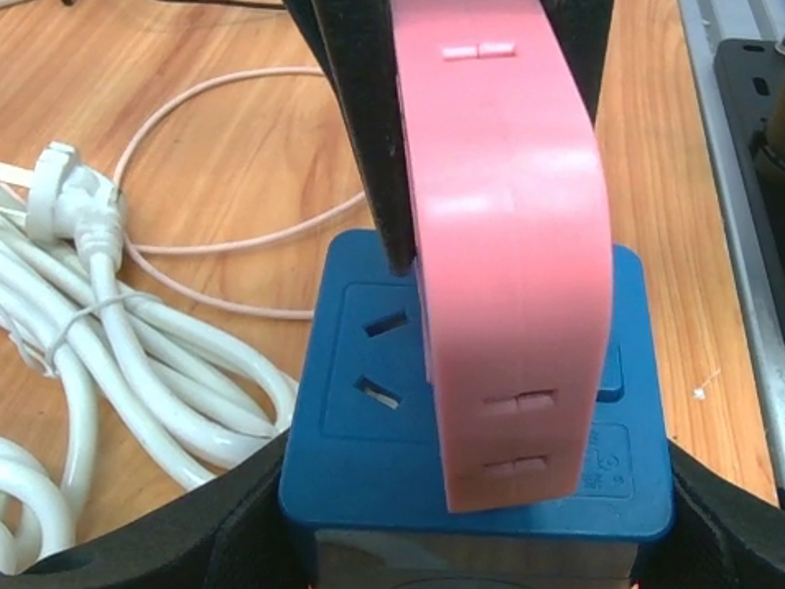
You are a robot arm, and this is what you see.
Along the camera's depth axis, the pink adapter relative to the blue socket cube located at <512, 571> is closer.
In image terms, the vertical direction the pink adapter must move to reach the blue socket cube located at <512, 571> is down.
For the pink adapter to be centred across the width of the image, it must move to the left.
